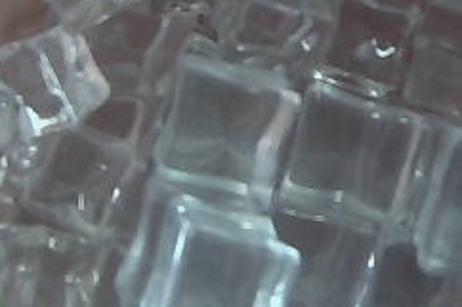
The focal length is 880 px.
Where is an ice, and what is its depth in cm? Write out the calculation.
Position in the image: (222, 269)
Edge pixels: (152, 272), (284, 305)
Size in the image = sqrt((284 - 152)**2 + (305 - 272)**2) = 136 px
Physical size ~ 2.5 cm
Distance from the camera = focal length * physical size / size in the image = 880 * 2.5 / 136 = 16.2 cm
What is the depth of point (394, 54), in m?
0.179
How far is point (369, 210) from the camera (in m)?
0.176
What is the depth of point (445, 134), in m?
0.177
